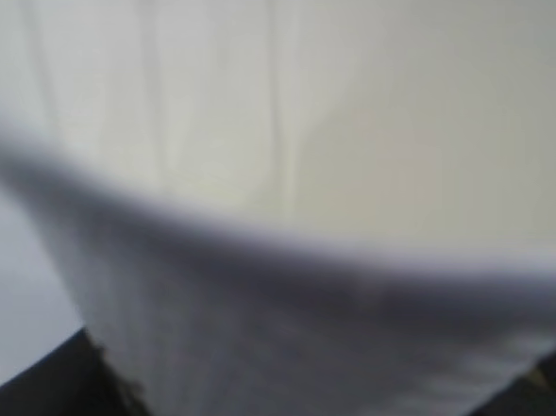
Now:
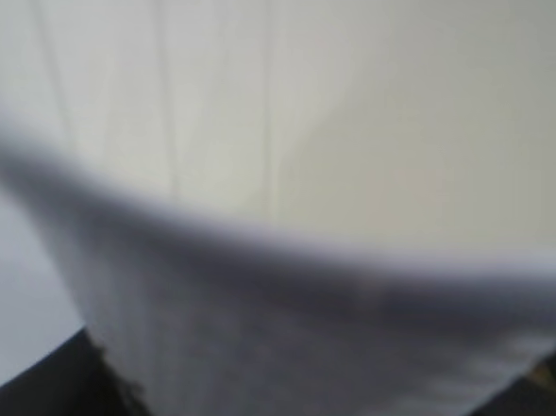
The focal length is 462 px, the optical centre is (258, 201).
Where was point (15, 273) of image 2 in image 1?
[6, 280]
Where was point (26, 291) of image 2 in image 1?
[18, 299]
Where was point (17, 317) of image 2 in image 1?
[8, 325]
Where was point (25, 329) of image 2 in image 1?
[16, 337]
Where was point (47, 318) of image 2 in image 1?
[38, 326]
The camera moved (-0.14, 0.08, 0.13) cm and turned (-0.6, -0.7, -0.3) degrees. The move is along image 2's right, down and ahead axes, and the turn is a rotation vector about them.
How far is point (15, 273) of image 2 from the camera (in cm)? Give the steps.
Match in image 1: (6, 280)
Lens distortion: small
Without the rotation = (6, 280) rotated by (0.6, 0.7, 0.3) degrees = (13, 273)
Parallax in x = 13 − 15 = -2 px, too small to triangulate
Depth by eye ≈ 35.5 cm
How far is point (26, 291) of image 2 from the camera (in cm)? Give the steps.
Match in image 1: (18, 299)
Lens distortion: small
Without the rotation = (18, 299) rotated by (0.6, 0.7, 0.3) degrees = (25, 292)
Parallax in x = 25 − 26 = -1 px, too small to triangulate
Depth by eye ≈ 34.6 cm
